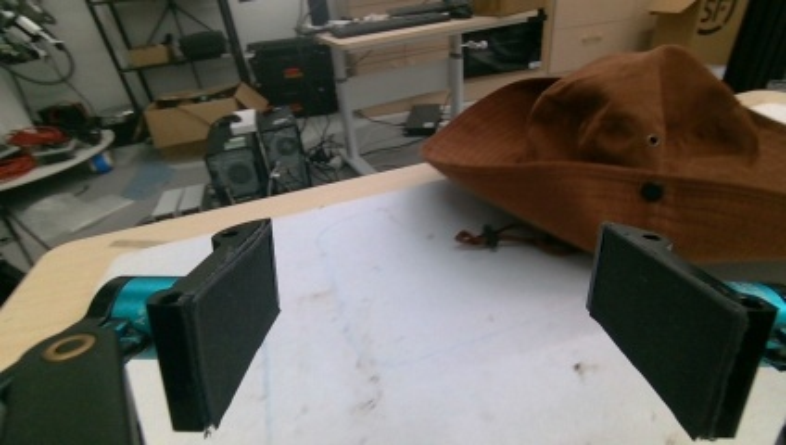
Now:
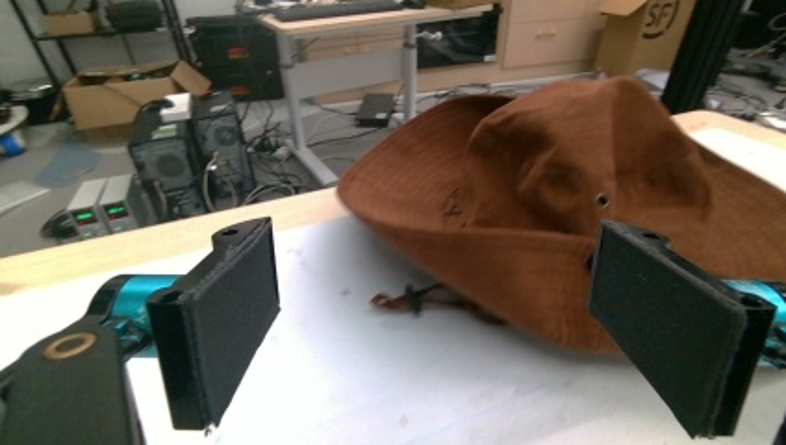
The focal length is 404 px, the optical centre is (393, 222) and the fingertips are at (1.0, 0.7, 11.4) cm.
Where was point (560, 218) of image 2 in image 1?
[616, 158]
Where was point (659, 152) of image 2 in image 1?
[705, 108]
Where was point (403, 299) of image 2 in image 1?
[482, 237]
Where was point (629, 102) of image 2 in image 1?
[675, 66]
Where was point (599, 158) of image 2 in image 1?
[650, 107]
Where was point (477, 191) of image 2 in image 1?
[540, 153]
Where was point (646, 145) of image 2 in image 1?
[692, 102]
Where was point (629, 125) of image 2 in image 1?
[676, 85]
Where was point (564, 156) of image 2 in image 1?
[618, 109]
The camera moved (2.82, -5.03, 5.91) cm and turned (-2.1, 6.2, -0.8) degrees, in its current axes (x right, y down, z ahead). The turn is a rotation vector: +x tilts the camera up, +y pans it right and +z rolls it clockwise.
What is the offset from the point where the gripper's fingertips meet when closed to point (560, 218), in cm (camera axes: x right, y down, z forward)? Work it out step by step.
Match in image 1: (616, 158)
Lens distortion: small
Without the rotation = (616, 158) rotated by (2.1, -6.2, 0.8) degrees = (564, 149)
Disparity in y = 149 - 218 = -69 px
Pixels from centre = 149 - 222 = -73 px
Depth = (focal length * move down - pixels from centre * move ahead) / disparity = (404 * (-5.03) - (-73) * 5.91) / (-69) = (-2032.12 - (-431.43)) / (-69) = -1600.69 / (-69) = 23.2 cm
Right of the camera = (x - centre x) * depth / focal length = (560 - 393) * 23.2 / 404 = 9.6 cm
Down from the camera = (y - centre y) * depth / focal length = (218 - 222) * 23.2 / 404 = -0.2 cm
Offset = (right, down, depth) - fingertips = (9.6, -0.2, 23.2) - (1.0, 0.7, 11.4) = (8.6, -0.9, 11.8) cm
Between the fingers? no
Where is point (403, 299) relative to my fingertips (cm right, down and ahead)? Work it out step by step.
Match in image 1: (482, 237)
Lens distortion: small
Without the rotation = (482, 237) rotated by (2.1, -6.2, 0.8) degrees = (437, 223)
Disparity in y = 223 - 299 = -76 px
Pixels from centre = 223 - 222 = 1 px
Depth = (focal length * move down - pixels from centre * move ahead) / disparity = (404 * (-5.03) - 1 * 5.91) / (-76) = (-2032.12 - 5.91) / (-76) = -2038.03 / (-76) = 26.8 cm
Right of the camera = (x - centre x) * depth / focal length = (403 - 393) * 26.8 / 404 = 0.7 cm
Down from the camera = (y - centre y) * depth / focal length = (299 - 222) * 26.8 / 404 = 5.1 cm
Offset = (right, down, depth) - fingertips = (0.7, 5.1, 26.8) - (1.0, 0.7, 11.4) = (-0.3, 4.4, 15.4) cm
Between the fingers? no
